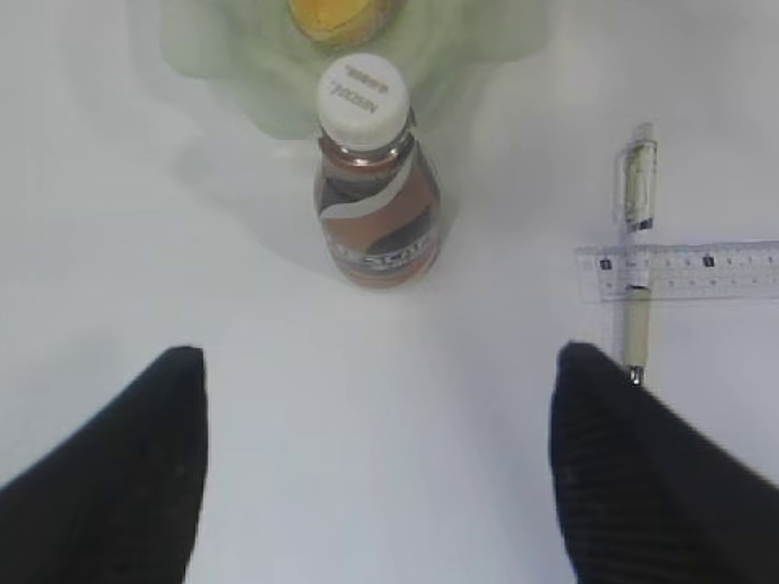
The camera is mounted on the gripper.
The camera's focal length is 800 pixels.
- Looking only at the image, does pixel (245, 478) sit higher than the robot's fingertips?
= no
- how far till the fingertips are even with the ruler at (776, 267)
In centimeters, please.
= 26.5
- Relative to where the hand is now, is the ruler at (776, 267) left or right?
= right
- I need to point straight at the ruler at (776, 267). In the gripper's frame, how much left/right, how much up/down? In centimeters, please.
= right 20.3 and down 10.8
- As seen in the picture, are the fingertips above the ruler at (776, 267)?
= no
